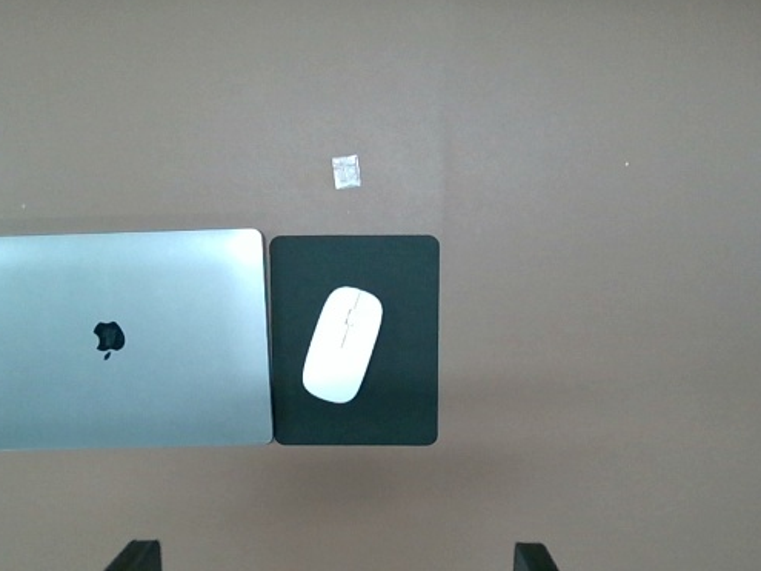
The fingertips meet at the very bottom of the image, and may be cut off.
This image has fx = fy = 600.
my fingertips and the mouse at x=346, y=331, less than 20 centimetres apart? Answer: No
